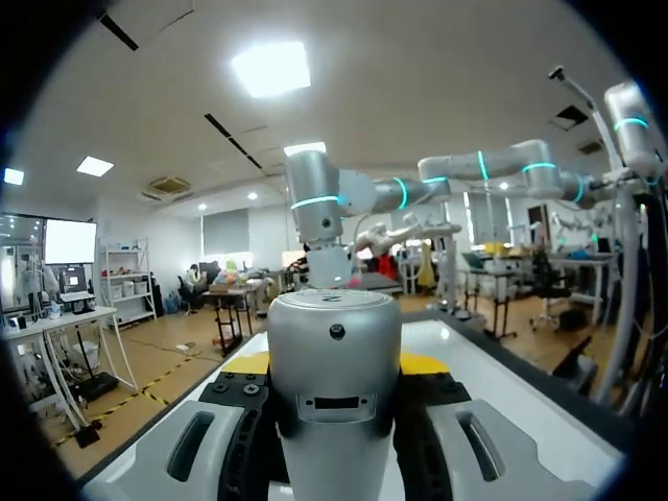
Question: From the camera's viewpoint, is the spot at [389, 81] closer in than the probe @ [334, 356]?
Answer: No

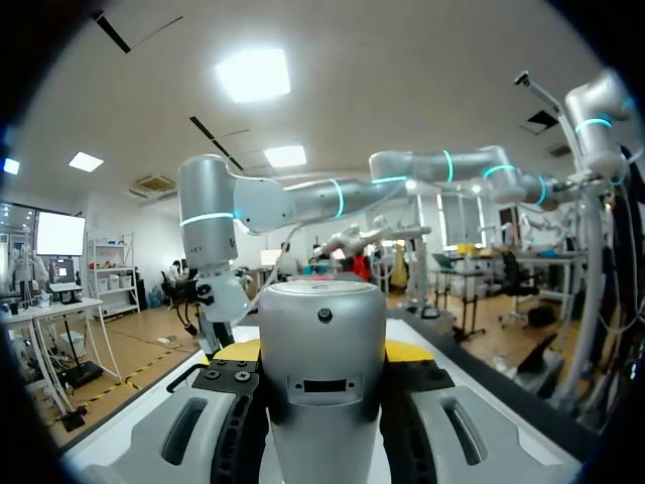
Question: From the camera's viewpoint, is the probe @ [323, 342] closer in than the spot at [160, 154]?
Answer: Yes

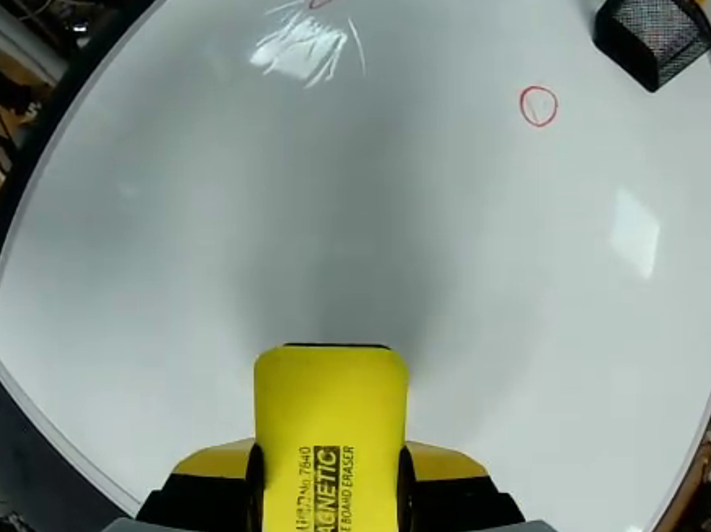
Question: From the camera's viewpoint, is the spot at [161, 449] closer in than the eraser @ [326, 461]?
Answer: No

